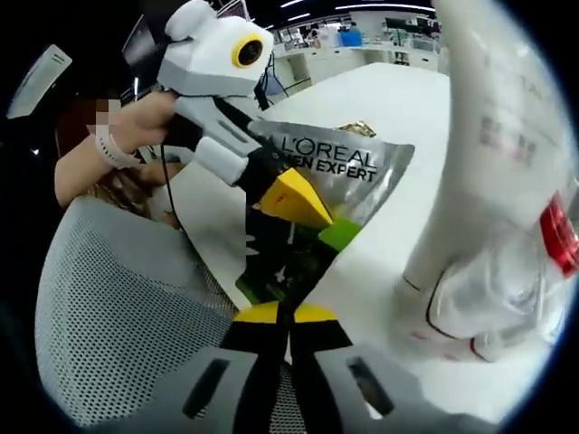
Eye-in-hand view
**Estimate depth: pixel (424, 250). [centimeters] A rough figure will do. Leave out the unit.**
8

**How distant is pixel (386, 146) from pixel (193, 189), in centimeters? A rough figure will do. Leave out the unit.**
31

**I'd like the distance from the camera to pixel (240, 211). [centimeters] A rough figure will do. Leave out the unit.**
24

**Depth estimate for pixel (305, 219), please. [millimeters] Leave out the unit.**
120

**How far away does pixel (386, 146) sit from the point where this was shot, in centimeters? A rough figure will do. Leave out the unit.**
9

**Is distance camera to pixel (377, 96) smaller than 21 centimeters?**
No

